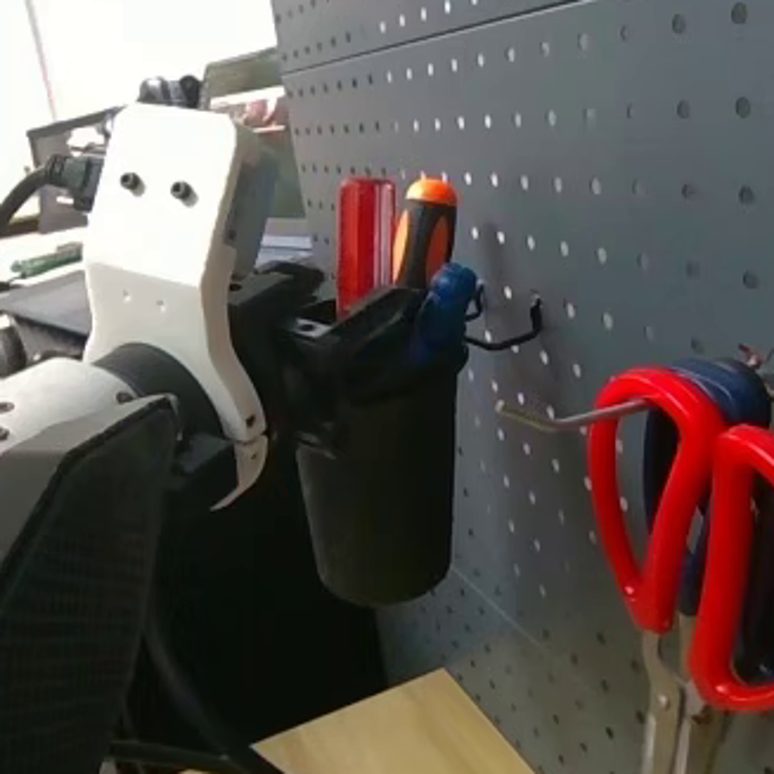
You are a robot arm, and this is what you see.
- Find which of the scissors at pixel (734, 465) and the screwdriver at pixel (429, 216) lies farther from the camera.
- the screwdriver
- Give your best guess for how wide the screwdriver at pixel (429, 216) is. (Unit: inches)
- 0.9 inches
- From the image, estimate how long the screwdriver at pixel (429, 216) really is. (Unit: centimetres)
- 4.1 centimetres
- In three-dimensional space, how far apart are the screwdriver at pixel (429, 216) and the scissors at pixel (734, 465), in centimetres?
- 15.5 centimetres
